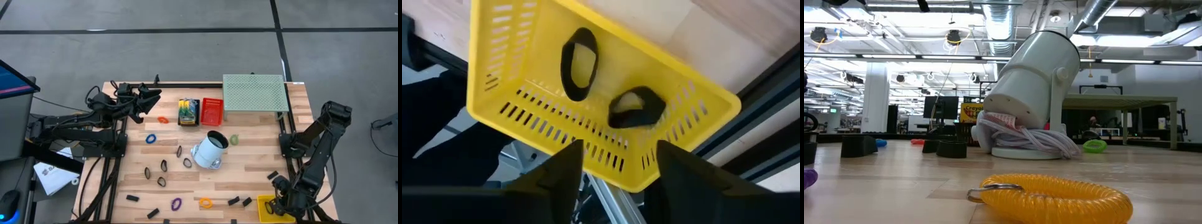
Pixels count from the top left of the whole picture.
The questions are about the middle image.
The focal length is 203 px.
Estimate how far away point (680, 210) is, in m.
0.081
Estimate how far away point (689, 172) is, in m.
0.073
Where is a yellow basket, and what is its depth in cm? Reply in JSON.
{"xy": [513, 118], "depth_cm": 16.5}
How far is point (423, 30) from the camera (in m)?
0.180
